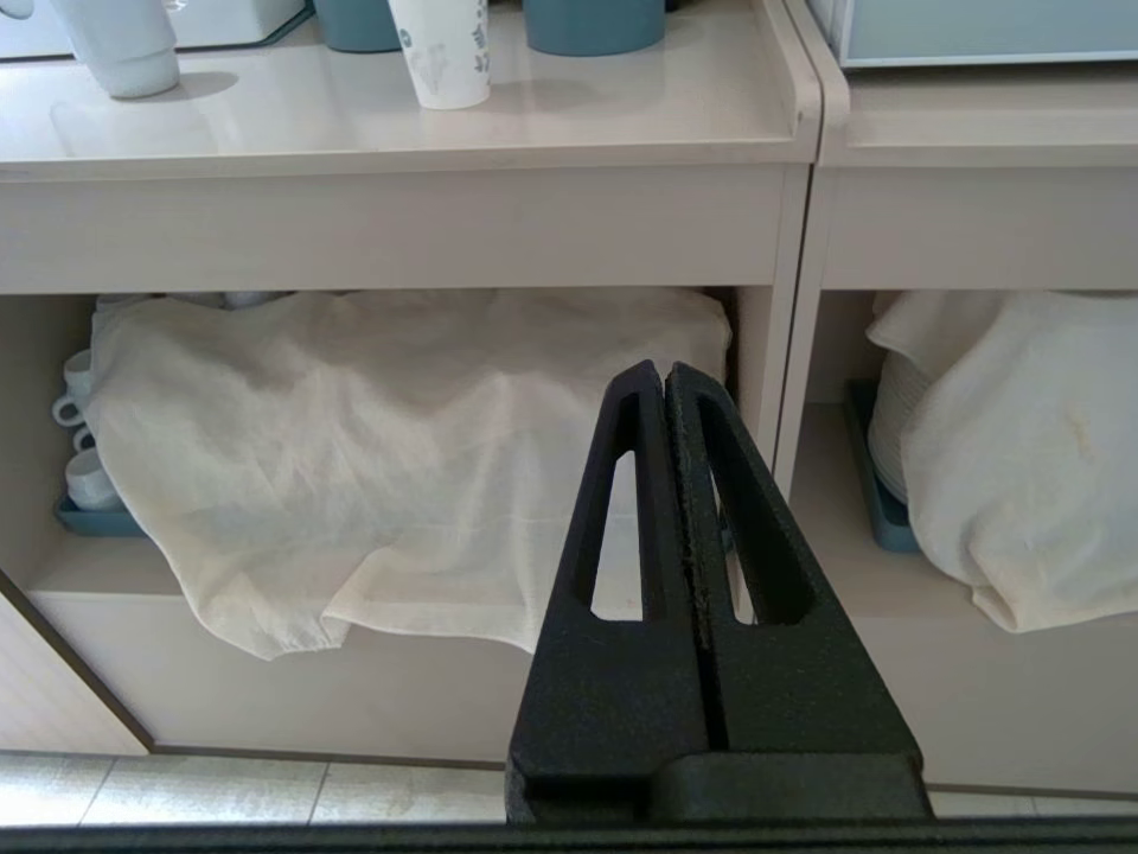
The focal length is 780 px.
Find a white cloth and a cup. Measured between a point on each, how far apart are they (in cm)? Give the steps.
White cloth: pixel (346, 434), depth ≈ 79.6 cm
Cup: pixel (436, 43), depth ≈ 51.3 cm
Gap in the image plane ≈ 30.4 cm
Depth gap = 79.6 − 51.3 = 28.3 cm
Straight-line distance = √(gap in the image plane² + depth gap²) = √(30.4² + 28.3²) = 41.5 cm
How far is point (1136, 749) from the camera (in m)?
0.91
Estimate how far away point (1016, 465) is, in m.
0.74
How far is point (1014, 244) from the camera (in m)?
0.50
